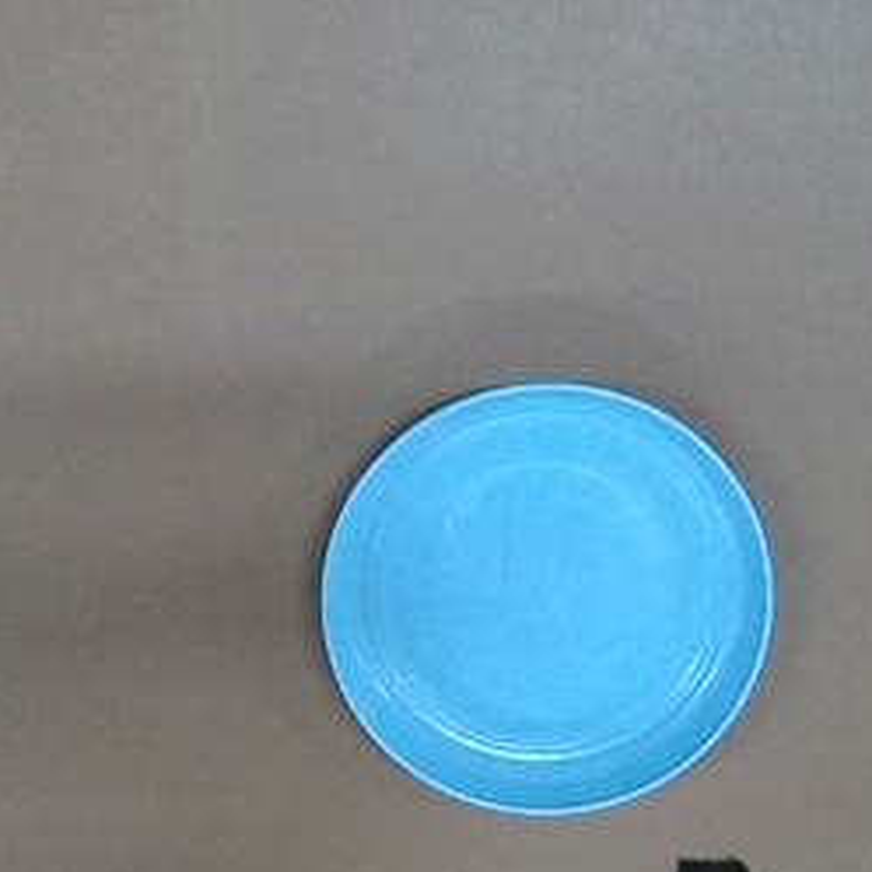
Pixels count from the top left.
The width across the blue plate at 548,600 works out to 20 centimeters.
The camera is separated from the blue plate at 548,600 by 61 centimeters.
